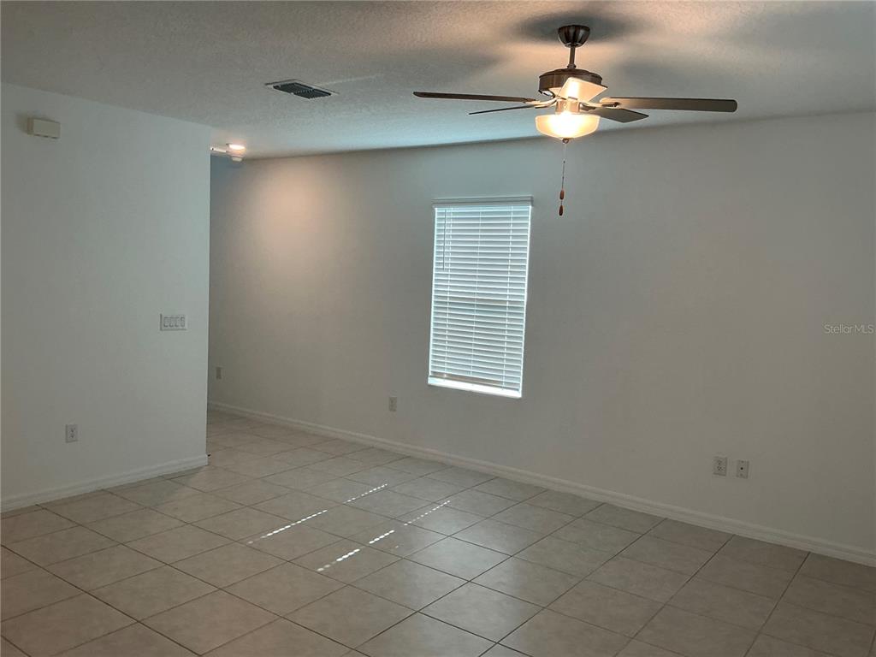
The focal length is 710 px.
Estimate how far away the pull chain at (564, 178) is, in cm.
298.0
